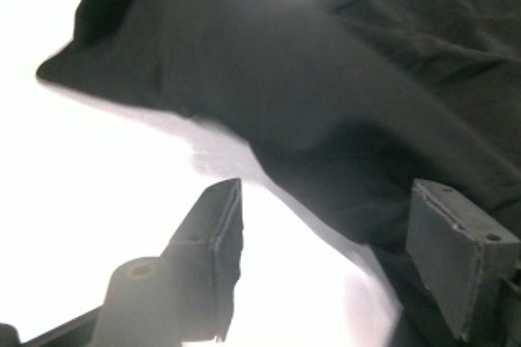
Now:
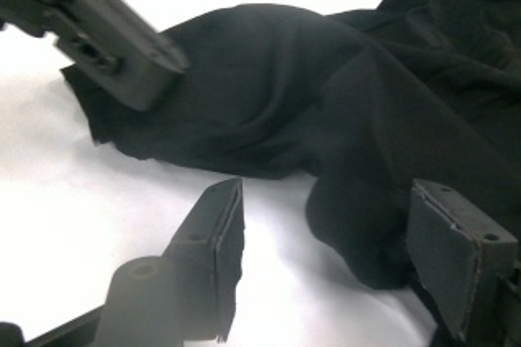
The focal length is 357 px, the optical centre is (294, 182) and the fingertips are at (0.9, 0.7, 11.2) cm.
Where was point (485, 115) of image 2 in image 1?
[448, 87]
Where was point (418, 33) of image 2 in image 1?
[382, 12]
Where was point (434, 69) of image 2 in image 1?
[396, 44]
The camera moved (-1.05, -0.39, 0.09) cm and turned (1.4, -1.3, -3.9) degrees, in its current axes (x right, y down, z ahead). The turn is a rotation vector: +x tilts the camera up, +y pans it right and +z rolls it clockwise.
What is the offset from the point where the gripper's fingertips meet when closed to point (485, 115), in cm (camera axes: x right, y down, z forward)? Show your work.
In image 1: (448, 87)
Lens distortion: small
Without the rotation = (448, 87) rotated by (-1.4, 1.3, 3.9) degrees = (463, 106)
Disparity in x = 463 - 485 = -22 px
Pixels from centre = 463 - 294 = 169 px
Depth = (focal length * move right - pixels from centre * move ahead) / disparity = (357 * (-1.05) - 169 * 0.09) / (-22) = (-374.85 - 15.21) / (-22) = -390.06 / (-22) = 17.7 cm
Right of the camera: about 9.6 cm
Down from the camera: about -3.4 cm
Offset = (right, down, depth) - fingertips = (9.6, -3.4, 17.7) - (0.9, 0.7, 11.2) = (8.7, -4.1, 6.5) cm
Between the fingers? no
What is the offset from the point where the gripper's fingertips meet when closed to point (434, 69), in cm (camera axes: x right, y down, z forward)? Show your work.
In image 1: (396, 44)
Lens distortion: small
Without the rotation = (396, 44) rotated by (-1.4, 1.3, 3.9) degrees = (413, 60)
Disparity in x = 413 - 434 = -21 px
Pixels from centre = 413 - 294 = 119 px
Depth = (focal length * move right - pixels from centre * move ahead) / disparity = (357 * (-1.05) - 119 * 0.09) / (-21) = (-374.85 - 10.71) / (-21) = -385.56 / (-21) = 18.4 cm
Right of the camera = (x - centre x) * depth / focal length = (434 - 294) * 18.4 / 357 = 7.2 cm
Down from the camera = (y - centre y) * depth / focal length = (69 - 182) * 18.4 / 357 = -5.8 cm
Offset = (right, down, depth) - fingertips = (7.2, -5.8, 18.4) - (0.9, 0.7, 11.2) = (6.3, -6.5, 7.2) cm
Between the fingers? no
